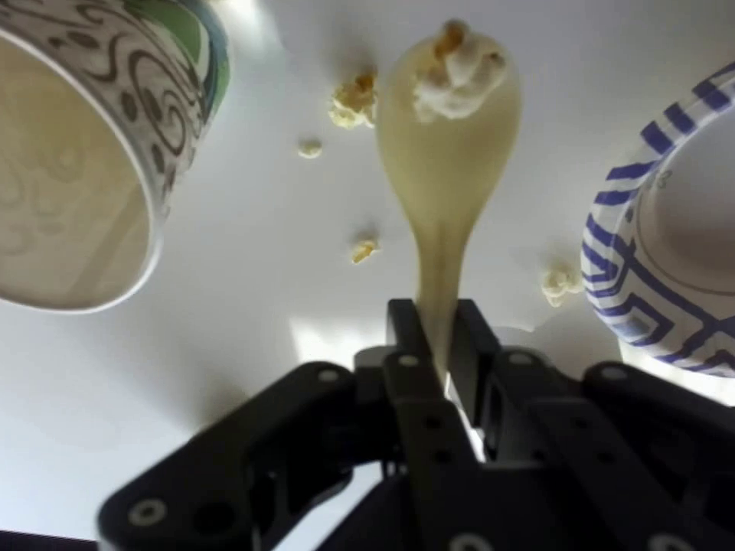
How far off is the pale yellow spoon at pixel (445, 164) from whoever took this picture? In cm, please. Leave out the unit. 14.3
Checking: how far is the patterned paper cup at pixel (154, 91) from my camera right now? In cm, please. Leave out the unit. 14.3
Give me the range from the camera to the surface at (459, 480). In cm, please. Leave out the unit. 8.4
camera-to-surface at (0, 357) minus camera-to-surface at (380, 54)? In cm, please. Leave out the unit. 14.9
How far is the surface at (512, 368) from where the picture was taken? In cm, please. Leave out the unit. 12.8
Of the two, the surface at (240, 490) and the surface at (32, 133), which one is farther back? surface at (32, 133)
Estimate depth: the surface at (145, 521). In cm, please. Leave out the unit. 7.9
